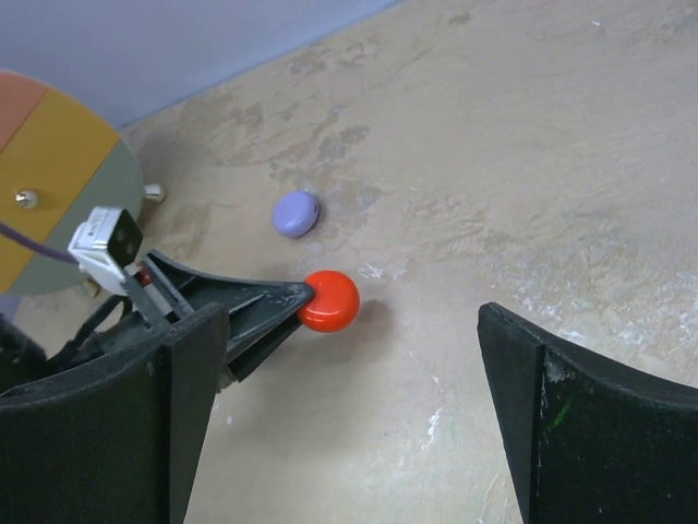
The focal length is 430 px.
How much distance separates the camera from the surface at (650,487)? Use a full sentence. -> The surface at (650,487) lies at roughly 0.066 m from the camera.
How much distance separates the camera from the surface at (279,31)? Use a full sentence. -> The surface at (279,31) lies at roughly 0.581 m from the camera.
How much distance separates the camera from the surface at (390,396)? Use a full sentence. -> The surface at (390,396) lies at roughly 0.316 m from the camera.
